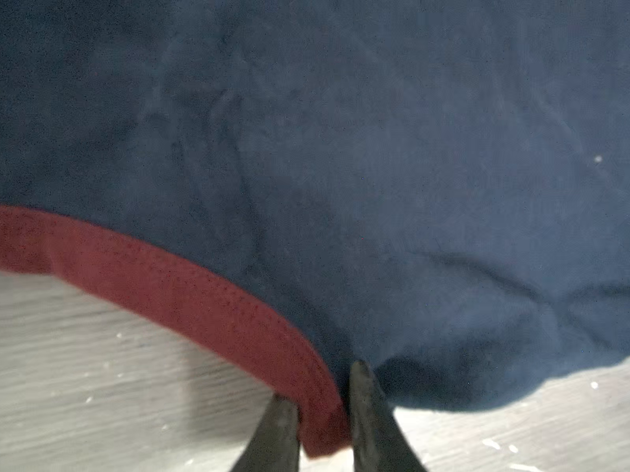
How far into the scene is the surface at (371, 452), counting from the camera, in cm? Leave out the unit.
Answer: 6.3
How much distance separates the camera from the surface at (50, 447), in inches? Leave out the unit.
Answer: 3.3
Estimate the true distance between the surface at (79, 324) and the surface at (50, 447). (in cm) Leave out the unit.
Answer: 3.7
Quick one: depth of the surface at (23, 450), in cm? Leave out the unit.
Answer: 8.2
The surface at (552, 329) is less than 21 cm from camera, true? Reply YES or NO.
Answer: YES
